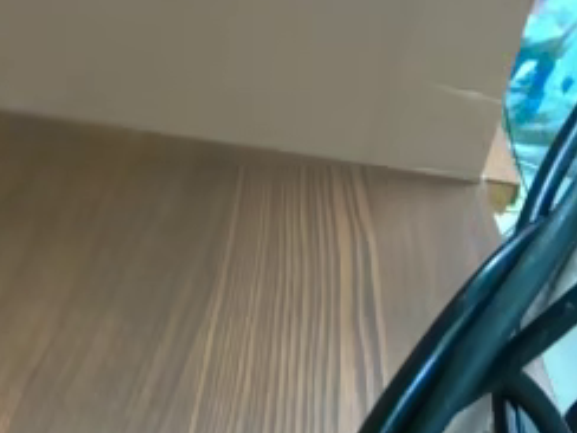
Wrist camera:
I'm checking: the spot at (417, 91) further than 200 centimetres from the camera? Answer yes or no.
no
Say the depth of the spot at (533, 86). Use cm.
250.1 centimetres
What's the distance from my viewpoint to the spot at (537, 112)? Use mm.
2538 millimetres
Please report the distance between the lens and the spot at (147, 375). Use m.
0.571 metres
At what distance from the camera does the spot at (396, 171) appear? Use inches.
35.7 inches
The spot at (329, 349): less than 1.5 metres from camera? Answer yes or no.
yes
